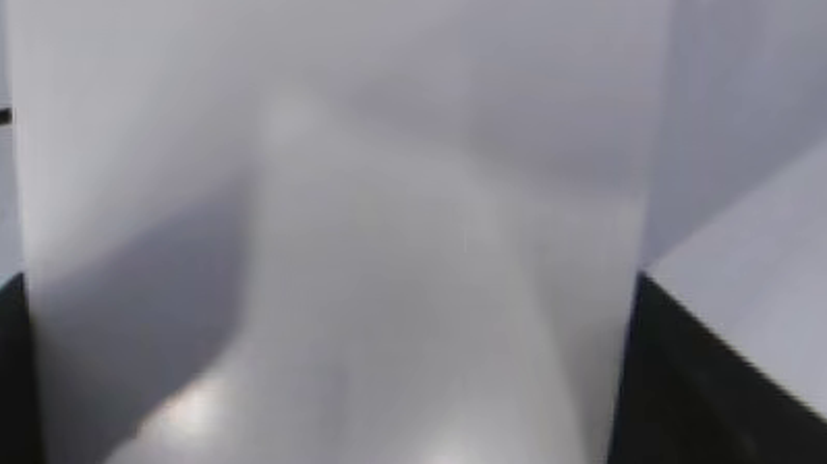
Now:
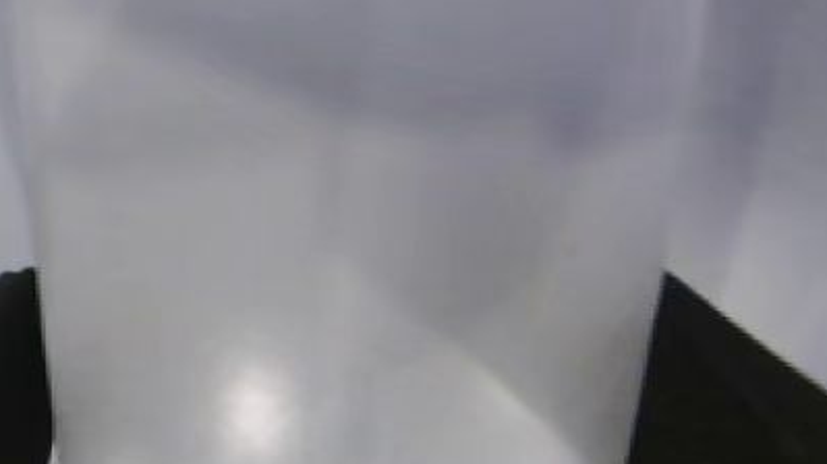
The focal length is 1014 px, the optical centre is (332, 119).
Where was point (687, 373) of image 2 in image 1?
on the gripper
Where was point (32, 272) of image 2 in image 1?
on the gripper
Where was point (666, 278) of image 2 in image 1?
on the gripper
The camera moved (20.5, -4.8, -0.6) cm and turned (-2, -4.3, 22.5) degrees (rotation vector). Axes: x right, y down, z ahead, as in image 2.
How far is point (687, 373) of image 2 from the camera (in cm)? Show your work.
Same point in image 1: it moves with the camera, so can't triangulate
Depth ≈ 9.6 cm
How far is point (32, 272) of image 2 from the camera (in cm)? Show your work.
Same point in image 1: it moves with the camera, so can't triangulate
Depth ≈ 11.6 cm
